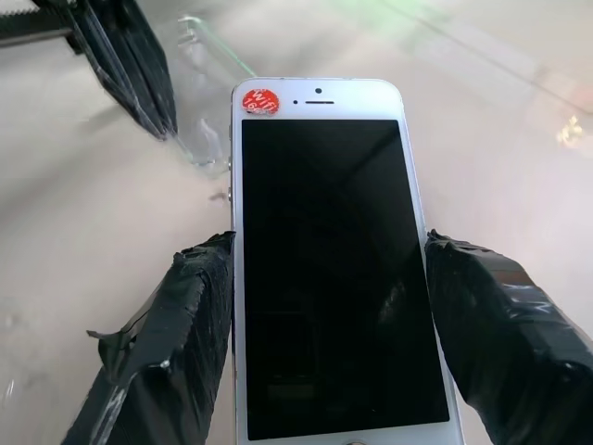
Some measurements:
(1) How distant is the red sticker at x=258, y=101 from the white smartphone at x=340, y=365 (millimeters)? No need to be exact.
Solution: 84 mm
(2) gripper aperture needed for the red sticker (millimeters)? No need to be exact.
Solution: 11 mm
(3) Which of the white smartphone or the red sticker is the shorter distance from the camera?
Solution: The white smartphone
